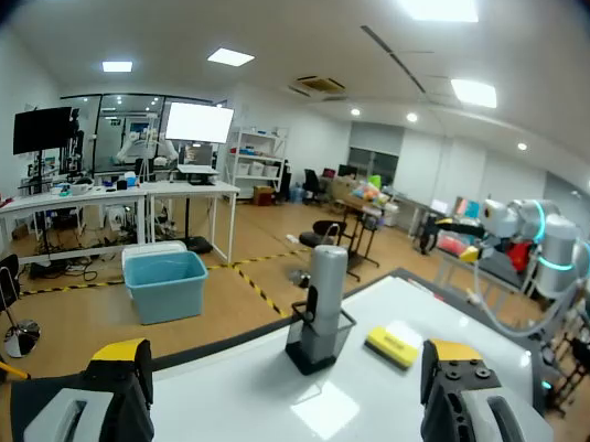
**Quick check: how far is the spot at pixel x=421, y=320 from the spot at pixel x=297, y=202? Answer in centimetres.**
about 510.7 cm

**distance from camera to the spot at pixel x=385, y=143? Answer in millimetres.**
about 5088 mm

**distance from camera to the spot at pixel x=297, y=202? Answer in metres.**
about 5.551 m

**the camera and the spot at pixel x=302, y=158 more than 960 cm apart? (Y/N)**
N

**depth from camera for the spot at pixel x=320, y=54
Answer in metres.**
about 2.581 m

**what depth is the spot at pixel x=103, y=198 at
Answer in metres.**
about 1.193 m

